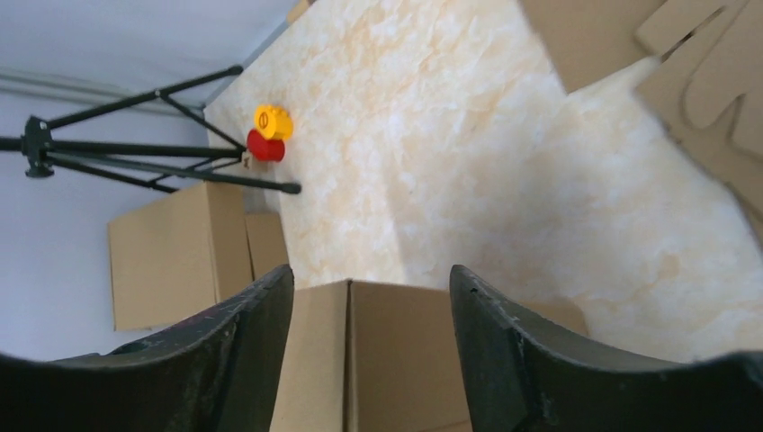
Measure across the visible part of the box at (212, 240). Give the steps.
Actual size ≈ 29.1 cm
Edges: (112, 285), (273, 214)
Size in the image = √((273 − 112)² + (285 − 214)²) = 176 px
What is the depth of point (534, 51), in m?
0.349
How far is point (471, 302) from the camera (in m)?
0.116
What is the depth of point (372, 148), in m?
0.486
